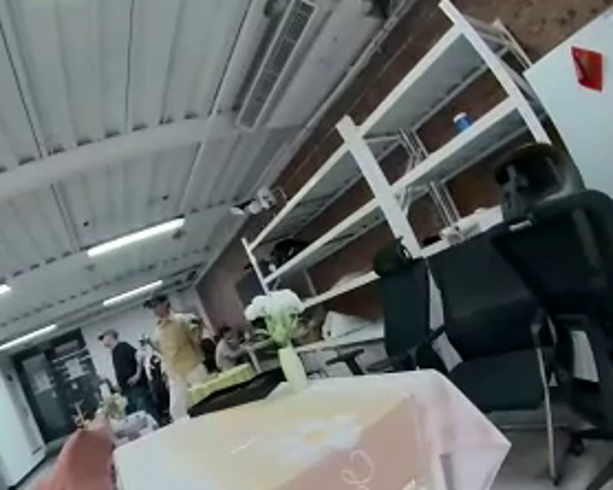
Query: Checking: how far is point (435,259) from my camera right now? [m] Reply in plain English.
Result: Estimated at 1.82 m.
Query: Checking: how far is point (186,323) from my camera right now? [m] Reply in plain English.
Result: Estimated at 3.06 m.
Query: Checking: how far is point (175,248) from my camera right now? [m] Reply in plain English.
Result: Estimated at 4.98 m.
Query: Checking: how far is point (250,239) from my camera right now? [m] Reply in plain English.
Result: Estimated at 4.72 m.
